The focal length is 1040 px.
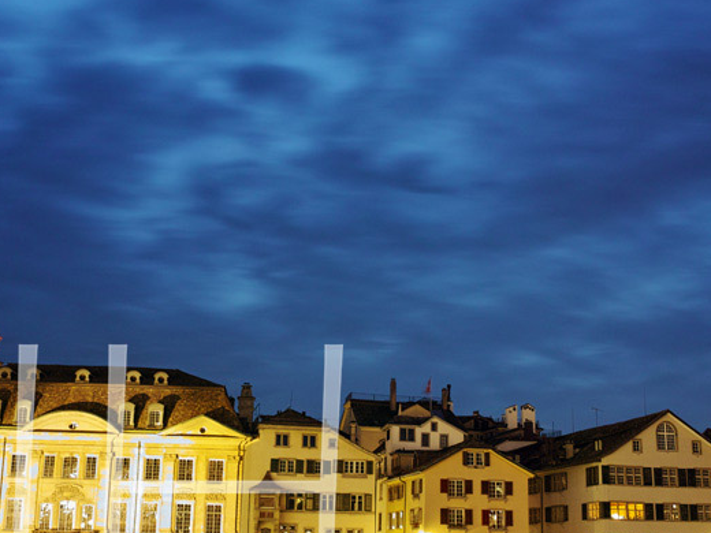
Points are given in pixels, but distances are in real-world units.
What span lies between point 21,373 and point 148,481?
44.0 ft

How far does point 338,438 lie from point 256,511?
828 cm

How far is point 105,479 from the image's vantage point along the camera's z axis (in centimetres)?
7473

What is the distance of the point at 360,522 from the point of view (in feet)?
258

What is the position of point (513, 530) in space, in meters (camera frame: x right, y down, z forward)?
(11.96, 20.07, 77.61)

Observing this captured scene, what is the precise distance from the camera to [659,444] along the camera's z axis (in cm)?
7882

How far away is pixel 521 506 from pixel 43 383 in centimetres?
3792

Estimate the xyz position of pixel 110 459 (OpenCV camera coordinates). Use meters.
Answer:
(-17.96, 14.18, 74.99)

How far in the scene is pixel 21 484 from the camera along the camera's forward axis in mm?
74526

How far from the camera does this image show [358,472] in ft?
260

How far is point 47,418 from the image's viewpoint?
75.5 m

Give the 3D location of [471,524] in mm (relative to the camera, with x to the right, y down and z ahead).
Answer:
(8667, 19361, 76874)

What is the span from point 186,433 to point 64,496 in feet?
32.1

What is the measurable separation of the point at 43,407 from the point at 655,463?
4655 cm

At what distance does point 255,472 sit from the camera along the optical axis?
77.4 meters

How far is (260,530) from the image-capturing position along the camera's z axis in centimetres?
7578

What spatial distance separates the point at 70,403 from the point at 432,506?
28.2 meters

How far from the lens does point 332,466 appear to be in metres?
78.0
